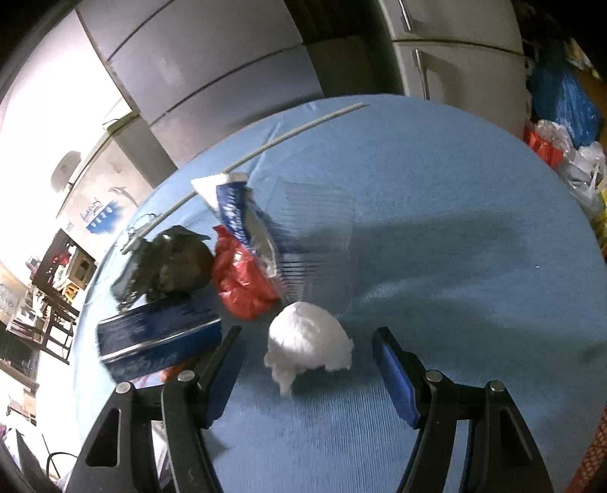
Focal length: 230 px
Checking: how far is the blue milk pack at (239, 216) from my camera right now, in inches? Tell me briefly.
Looks like 4.3 inches.
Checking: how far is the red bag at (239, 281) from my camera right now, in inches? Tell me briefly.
Looks like 5.9 inches.
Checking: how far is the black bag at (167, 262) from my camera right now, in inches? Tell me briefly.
Looks like 6.0 inches.
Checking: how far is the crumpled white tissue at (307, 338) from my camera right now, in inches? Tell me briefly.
Looks like 4.1 inches.
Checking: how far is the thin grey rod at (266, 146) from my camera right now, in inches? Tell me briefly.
Looks like 14.6 inches.
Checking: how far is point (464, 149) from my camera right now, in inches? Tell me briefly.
Looks like 8.1 inches.
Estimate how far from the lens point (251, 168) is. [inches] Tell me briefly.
Roughly 13.2 inches.
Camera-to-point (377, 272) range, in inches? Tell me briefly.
Approximately 6.3 inches.
